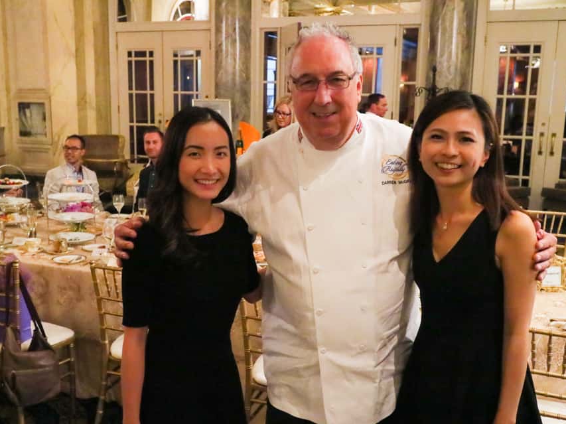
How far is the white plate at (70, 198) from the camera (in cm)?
417.2
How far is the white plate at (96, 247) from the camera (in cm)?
359.4
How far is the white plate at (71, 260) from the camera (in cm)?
332.1
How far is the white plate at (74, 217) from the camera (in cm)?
386.9
